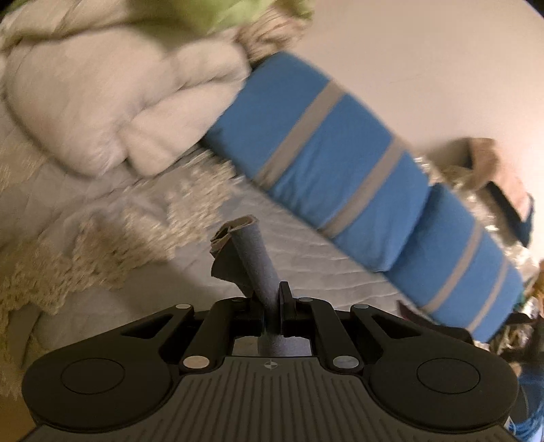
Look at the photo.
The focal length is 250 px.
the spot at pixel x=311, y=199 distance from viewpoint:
57 cm.
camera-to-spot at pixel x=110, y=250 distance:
24 cm.
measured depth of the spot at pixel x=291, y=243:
52 cm.
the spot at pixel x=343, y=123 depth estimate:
53 cm.
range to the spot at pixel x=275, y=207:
58 cm.
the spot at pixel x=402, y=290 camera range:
62 cm.
